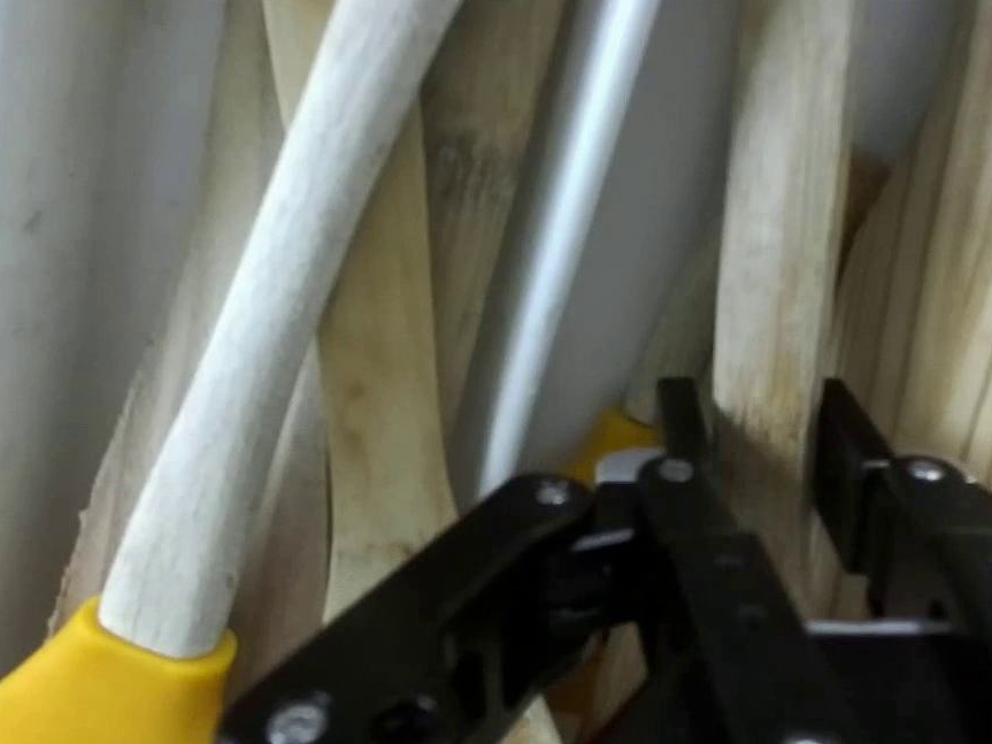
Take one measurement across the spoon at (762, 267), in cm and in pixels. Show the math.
Real size ≈ 2.1 cm
Edges: (717, 265), (835, 272)
Apparent size = √((835 - 717)² + (272 - 265)²) = 118 px
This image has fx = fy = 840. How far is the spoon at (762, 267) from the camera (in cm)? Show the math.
Distance = focal length · real size / apparent size = 840 · 2.1 / 118 = 14.9 cm
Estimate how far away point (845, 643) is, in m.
0.094
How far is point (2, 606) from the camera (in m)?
0.166
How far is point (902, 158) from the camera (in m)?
0.177
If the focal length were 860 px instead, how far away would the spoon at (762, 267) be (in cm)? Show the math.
Distance = focal length · real size / apparent size = 860 · 2.1 / 118 = 15.3 cm
